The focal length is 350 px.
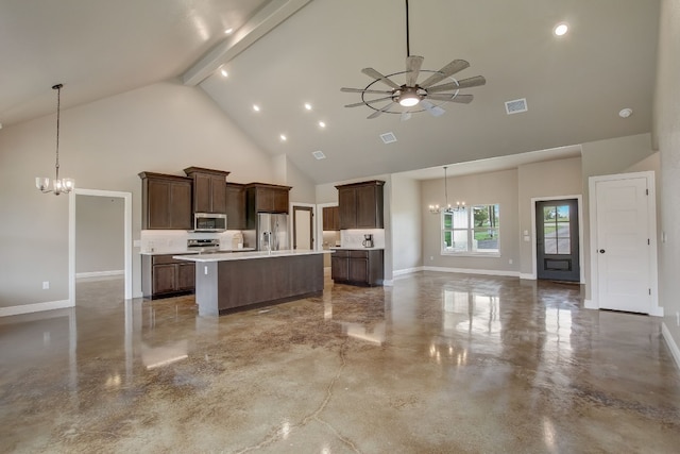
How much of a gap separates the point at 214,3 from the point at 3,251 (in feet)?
17.1

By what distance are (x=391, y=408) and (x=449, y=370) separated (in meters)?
0.92

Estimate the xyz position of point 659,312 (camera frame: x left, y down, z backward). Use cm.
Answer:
(-467, 124, -512)

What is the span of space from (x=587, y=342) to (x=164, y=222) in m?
7.28

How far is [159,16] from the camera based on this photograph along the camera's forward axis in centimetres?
409

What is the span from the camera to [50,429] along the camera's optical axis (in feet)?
7.57

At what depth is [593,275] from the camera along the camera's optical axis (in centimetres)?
565

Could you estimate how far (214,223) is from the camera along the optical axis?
25.9 ft

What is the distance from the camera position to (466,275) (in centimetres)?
972

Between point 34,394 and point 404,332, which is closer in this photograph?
point 34,394

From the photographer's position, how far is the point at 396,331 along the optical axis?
4.47 meters

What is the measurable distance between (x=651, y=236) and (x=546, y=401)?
13.5 ft

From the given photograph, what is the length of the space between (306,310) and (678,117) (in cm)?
494

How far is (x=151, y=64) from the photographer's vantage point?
576 cm

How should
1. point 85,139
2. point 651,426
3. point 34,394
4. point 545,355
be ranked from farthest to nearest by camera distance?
1. point 85,139
2. point 545,355
3. point 34,394
4. point 651,426

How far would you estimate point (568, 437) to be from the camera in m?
2.16

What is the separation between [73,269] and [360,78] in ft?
20.4

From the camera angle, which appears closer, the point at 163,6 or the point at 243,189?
the point at 163,6

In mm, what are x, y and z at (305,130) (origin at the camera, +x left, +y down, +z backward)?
(790, -2212, -8000)

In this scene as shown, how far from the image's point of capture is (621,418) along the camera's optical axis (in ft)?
7.80

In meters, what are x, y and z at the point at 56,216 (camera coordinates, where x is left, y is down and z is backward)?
(5.04, -0.19, -6.23)

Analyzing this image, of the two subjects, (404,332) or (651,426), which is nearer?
(651,426)

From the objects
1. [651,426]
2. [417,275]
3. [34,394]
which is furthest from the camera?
[417,275]
